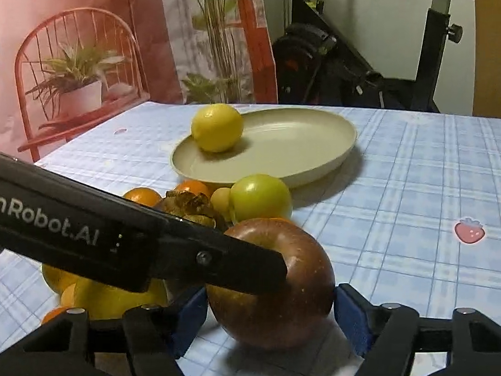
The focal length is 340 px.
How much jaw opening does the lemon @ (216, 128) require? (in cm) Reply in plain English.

Measured across, the lemon @ (216, 128) comes to 6 centimetres.

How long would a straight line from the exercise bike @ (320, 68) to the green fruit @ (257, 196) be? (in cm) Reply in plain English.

The estimated distance from the green fruit @ (257, 196) to the exercise bike @ (320, 68) is 108 centimetres.

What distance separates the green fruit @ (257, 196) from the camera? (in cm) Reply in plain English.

The camera sees the green fruit @ (257, 196) at a depth of 23 centimetres.

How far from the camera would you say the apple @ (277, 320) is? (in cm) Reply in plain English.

From the lens, the apple @ (277, 320) is about 12 centimetres away.

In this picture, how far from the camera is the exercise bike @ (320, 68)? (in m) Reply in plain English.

The exercise bike @ (320, 68) sits 1.17 metres from the camera.

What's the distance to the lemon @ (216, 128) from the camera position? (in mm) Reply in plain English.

Along the camera's viewing axis, the lemon @ (216, 128) is 358 millimetres out.

